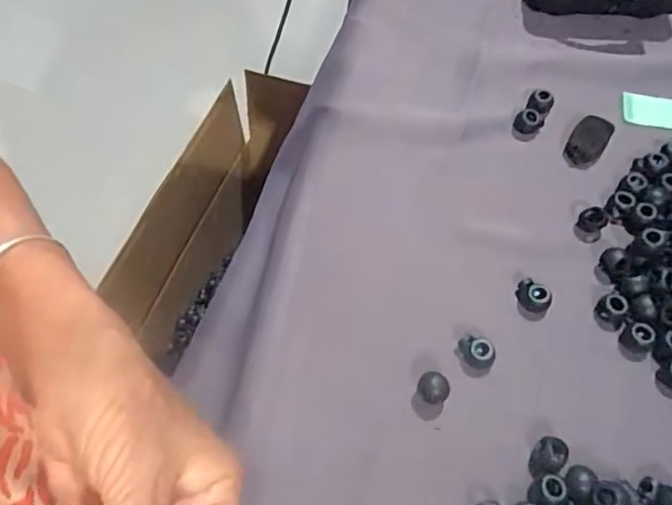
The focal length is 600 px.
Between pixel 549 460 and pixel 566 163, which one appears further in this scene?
pixel 566 163

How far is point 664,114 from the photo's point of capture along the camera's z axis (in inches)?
15.67

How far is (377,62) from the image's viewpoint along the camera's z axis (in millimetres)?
416

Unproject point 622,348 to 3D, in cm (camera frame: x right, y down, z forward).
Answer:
(15.2, 5.1, 32.0)

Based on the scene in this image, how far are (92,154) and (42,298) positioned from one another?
1.02 m

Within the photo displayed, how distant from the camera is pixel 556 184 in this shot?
1.212 feet

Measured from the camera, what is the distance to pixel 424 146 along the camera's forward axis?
38.2cm

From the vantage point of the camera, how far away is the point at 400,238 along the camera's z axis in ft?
1.19

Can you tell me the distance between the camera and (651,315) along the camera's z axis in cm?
31.5

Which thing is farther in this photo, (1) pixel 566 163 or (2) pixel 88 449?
(1) pixel 566 163

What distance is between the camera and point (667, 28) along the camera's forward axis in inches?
17.13

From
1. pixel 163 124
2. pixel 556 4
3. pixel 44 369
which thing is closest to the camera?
pixel 44 369

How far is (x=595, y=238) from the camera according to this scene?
0.35 m

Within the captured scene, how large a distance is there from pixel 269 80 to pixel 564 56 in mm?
384

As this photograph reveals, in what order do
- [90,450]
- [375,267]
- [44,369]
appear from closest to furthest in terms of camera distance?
1. [90,450]
2. [44,369]
3. [375,267]

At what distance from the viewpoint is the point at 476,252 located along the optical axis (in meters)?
0.35

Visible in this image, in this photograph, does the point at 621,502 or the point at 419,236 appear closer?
the point at 621,502

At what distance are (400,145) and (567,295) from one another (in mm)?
135

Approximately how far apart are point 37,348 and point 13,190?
0.326ft

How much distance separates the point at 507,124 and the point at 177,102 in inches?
36.46

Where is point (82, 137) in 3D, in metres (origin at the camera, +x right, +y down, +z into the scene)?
(-0.502, -0.228, 1.181)

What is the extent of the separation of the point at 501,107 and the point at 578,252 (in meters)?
0.11

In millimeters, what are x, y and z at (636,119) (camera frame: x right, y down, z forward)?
(196, -87, 395)
